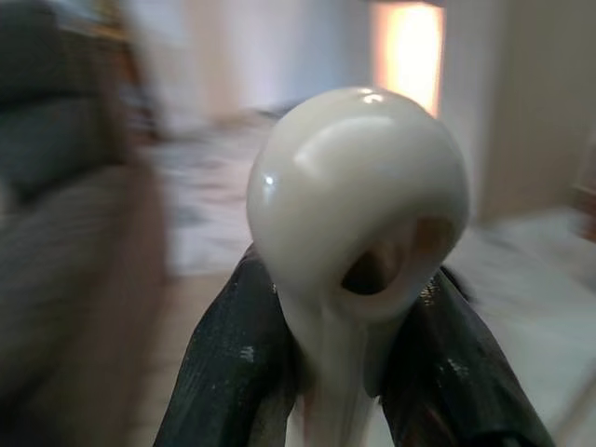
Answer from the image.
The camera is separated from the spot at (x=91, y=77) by 95.4 cm.
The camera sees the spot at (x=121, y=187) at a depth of 95.3 cm.
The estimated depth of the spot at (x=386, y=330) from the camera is 6.0 cm.
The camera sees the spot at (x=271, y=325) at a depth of 6.2 cm.
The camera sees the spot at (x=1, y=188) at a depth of 86.3 cm.
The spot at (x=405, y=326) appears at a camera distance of 6.4 cm.
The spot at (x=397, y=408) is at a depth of 6.4 cm.
